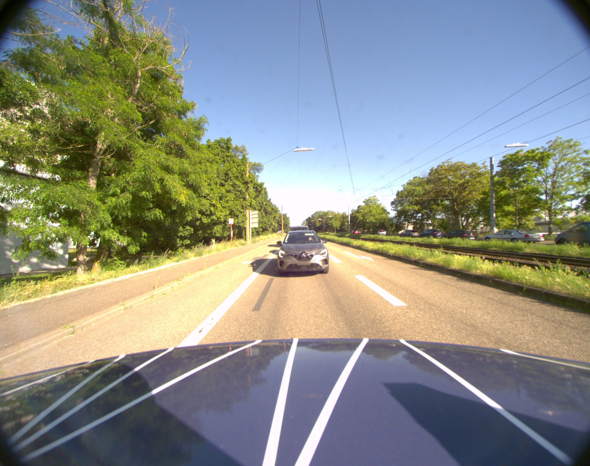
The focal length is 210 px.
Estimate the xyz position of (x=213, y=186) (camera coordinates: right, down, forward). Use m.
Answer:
(-6.98, -4.15, 17.57)

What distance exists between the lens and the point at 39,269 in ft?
56.5

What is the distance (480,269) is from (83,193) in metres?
14.0

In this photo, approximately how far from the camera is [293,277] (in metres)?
7.64

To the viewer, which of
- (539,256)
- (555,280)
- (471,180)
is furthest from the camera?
(471,180)

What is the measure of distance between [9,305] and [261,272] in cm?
650

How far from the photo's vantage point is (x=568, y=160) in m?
24.9

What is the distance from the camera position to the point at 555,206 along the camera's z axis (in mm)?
25453

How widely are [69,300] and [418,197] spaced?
164 ft

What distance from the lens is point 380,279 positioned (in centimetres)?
682

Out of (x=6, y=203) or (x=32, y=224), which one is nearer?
(x=32, y=224)

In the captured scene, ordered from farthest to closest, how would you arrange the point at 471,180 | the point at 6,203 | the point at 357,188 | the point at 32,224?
the point at 471,180 → the point at 357,188 → the point at 6,203 → the point at 32,224

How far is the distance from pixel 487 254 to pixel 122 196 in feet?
64.3

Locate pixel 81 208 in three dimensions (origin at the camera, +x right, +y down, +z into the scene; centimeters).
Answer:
(-681, -85, 657)

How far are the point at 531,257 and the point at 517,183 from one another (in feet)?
66.4

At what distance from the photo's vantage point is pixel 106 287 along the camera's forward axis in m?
6.71

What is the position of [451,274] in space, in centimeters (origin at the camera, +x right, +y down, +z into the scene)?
(505, 128, 674)

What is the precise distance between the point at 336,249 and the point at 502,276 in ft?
40.6

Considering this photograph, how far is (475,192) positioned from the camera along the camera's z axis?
35982 millimetres

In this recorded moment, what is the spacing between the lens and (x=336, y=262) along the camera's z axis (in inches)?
418

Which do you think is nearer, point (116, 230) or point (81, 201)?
point (81, 201)

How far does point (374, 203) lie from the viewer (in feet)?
235
